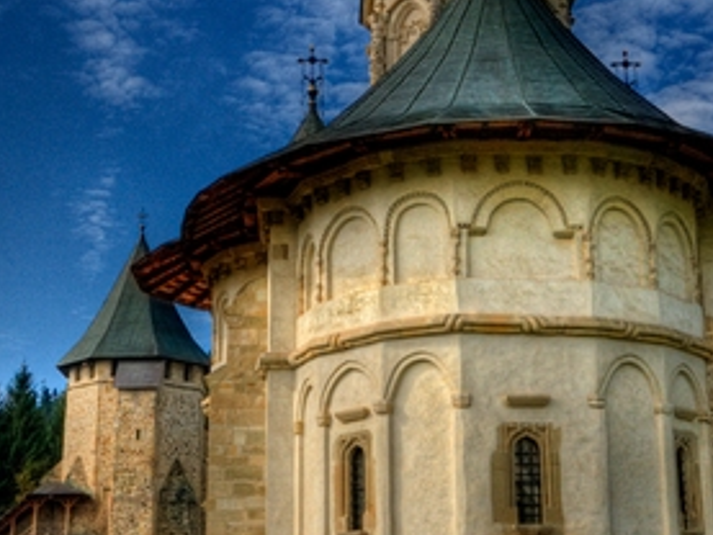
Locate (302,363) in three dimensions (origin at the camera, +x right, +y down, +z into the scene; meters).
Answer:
(-0.72, 1.28, 18.41)

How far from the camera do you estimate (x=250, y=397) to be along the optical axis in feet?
69.2

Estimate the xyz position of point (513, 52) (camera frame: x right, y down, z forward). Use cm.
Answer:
(208, -285, 1801)

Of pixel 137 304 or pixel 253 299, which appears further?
pixel 137 304

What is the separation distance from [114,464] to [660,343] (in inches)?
1208

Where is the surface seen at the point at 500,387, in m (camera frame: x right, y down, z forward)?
(1.73, 1.42, 16.50)

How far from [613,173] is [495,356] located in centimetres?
282

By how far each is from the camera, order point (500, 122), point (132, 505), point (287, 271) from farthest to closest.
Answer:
1. point (132, 505)
2. point (287, 271)
3. point (500, 122)

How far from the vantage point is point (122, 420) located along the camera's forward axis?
4591 centimetres

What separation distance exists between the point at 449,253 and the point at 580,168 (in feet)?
6.45

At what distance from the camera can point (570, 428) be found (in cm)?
1645

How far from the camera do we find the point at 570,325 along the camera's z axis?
16.5 m

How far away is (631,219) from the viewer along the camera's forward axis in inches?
685

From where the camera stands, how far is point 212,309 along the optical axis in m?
24.1

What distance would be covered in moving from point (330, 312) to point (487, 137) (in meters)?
3.21

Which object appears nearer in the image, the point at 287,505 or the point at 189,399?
the point at 287,505

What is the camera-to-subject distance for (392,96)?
18237 millimetres

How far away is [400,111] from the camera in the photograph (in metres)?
17.6

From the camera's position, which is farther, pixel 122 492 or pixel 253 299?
pixel 122 492

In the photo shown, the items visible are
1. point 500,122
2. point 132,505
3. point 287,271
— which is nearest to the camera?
point 500,122

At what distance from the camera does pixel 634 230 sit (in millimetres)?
17414

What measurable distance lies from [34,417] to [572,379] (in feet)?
182

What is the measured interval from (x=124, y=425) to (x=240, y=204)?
2726cm
